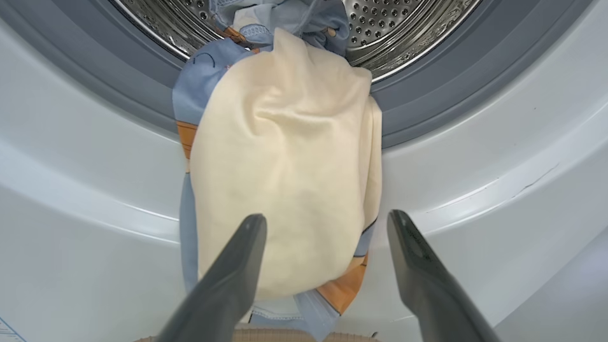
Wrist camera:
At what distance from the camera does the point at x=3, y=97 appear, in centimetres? Its depth is about 16.9 centimetres.
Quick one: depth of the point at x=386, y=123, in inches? It's roughly 7.7 inches from the lens.
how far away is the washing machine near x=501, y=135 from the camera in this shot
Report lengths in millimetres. Close to 194 millimetres.
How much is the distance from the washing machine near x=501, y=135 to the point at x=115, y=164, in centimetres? It comes to 24.7 centimetres.
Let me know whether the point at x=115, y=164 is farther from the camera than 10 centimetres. Yep.
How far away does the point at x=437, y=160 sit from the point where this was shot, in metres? That's 0.209 metres.
